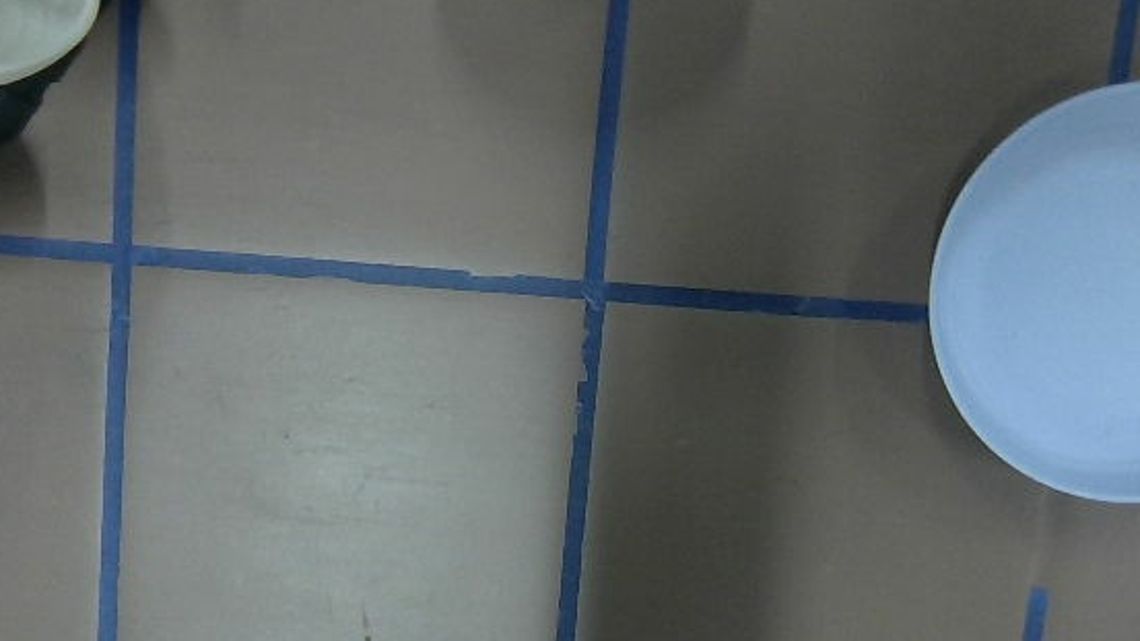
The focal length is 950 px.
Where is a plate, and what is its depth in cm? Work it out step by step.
Location: (1052, 281)
Opposite edges: (1051, 110), (1051, 485)
Size in pixels = 485 - 110 = 375 px
Physical size ≈ 17.9 cm
Distance from the camera = focal length * physical size / size in pixels = 950 * 17.9 / 375 = 45.3 cm
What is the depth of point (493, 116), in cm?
47.1
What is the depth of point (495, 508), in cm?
49.4
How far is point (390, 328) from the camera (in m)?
0.485
